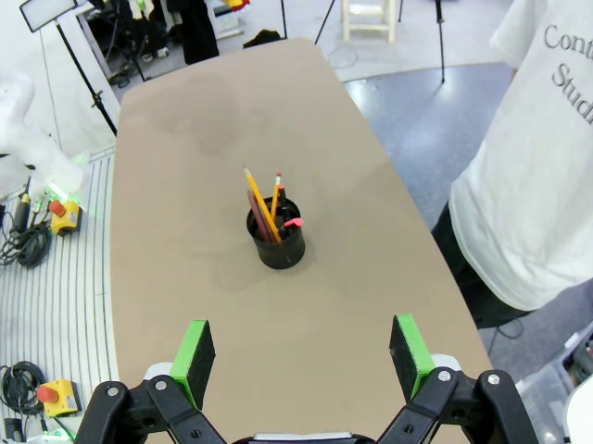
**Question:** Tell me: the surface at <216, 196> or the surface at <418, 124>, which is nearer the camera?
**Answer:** The surface at <216, 196>

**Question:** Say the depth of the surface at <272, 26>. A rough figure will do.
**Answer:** 2725mm

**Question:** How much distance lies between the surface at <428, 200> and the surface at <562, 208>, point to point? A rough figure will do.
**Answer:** 1372mm

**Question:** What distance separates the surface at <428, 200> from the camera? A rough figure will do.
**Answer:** 1704mm

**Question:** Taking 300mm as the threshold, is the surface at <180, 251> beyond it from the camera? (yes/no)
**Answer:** Yes

